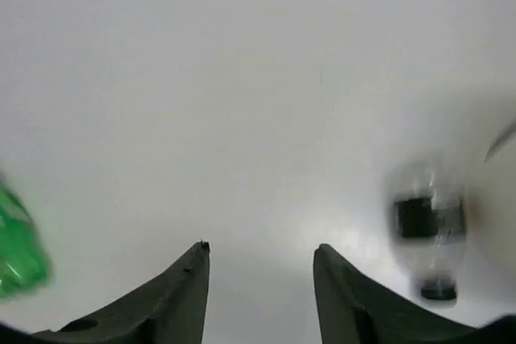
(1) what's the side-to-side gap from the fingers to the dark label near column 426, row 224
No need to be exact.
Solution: Right 15cm
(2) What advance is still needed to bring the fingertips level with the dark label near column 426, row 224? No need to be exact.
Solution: 13cm
